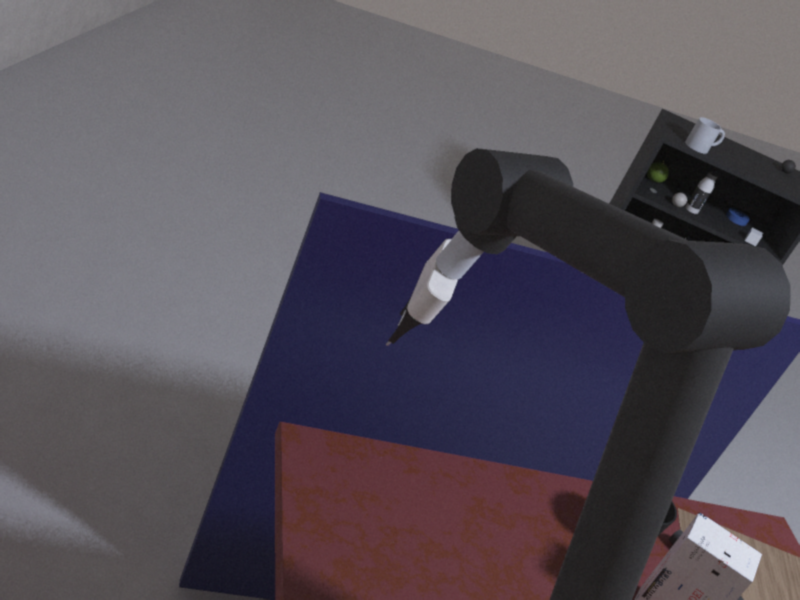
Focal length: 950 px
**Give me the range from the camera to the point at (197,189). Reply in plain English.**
Around 3.17 m.

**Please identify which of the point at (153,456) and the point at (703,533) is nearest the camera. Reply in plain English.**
It's the point at (703,533).

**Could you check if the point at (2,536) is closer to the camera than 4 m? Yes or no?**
Yes.

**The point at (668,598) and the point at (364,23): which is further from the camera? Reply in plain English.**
The point at (364,23), it's more distant.

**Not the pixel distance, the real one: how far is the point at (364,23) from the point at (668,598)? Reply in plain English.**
They're about 4.33 m apart.

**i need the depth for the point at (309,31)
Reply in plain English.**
It's 4.74 m away.

